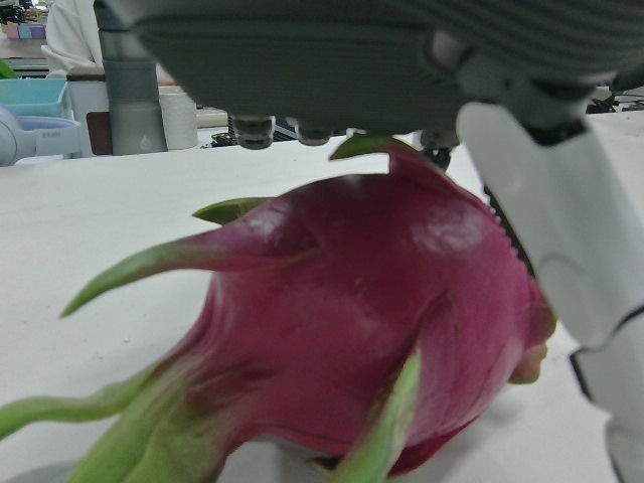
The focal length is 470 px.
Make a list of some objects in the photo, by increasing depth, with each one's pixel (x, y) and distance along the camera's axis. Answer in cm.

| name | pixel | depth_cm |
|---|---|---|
| white headphones | [28, 136] | 46.9 |
| gray bottle | [136, 124] | 66.6 |
| blue plastic bin | [23, 97] | 77.0 |

